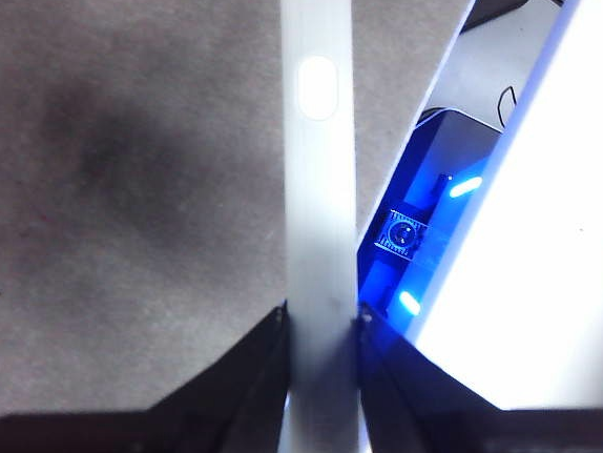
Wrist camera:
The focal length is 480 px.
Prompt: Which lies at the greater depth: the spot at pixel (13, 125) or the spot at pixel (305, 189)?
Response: The spot at pixel (13, 125).

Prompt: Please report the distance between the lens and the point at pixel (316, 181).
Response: 11.6 cm.

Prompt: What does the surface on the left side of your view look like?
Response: It is a mottled grey-brown surface with a darker, shadowy patch.

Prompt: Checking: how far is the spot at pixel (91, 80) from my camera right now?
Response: 24.1 cm.

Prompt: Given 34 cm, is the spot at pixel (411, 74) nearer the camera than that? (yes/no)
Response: Yes.

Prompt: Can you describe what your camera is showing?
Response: A pale, blurry vertical bar runs down the middle of the view between dark gripper fingers, with a mottled grey-brown surface to the left and white panels around a blue-lit device to the right.

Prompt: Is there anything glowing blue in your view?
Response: Yes, there is.

